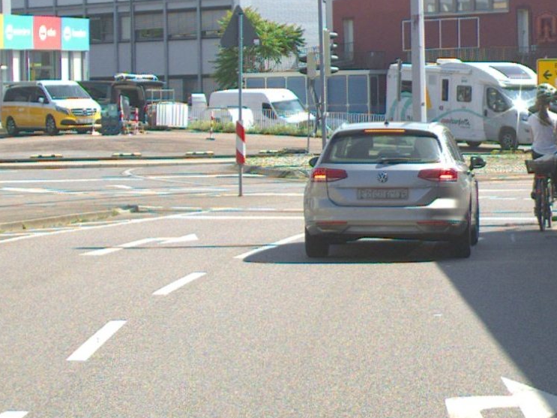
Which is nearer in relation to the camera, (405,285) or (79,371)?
(79,371)

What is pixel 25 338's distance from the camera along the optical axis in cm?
1772

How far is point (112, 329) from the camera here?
60.5ft

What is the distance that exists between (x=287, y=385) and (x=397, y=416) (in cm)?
160

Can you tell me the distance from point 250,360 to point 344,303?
4789 mm

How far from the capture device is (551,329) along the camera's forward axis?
61.0 ft

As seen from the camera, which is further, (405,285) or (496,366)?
(405,285)

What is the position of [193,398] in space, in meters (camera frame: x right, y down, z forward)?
(-0.47, 1.03, 14.14)

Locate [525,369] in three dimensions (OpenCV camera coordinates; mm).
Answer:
(1508, 972, 15687)

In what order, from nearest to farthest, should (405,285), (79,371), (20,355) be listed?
(79,371) < (20,355) < (405,285)

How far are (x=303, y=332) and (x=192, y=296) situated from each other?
3475mm

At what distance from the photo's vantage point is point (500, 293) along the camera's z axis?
22144 millimetres

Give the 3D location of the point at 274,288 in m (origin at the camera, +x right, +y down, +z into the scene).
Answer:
(-0.04, 0.70, 22.83)

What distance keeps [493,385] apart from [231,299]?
23.2 ft

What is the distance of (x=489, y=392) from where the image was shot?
569 inches

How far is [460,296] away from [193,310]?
283cm

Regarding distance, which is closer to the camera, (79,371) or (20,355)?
(79,371)

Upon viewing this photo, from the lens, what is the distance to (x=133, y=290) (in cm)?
2255

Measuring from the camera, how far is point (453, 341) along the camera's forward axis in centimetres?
1742

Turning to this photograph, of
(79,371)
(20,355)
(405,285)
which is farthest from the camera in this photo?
(405,285)

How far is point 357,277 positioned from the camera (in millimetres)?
24625

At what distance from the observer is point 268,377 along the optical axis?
15.1 m

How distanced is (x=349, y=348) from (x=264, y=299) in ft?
15.3
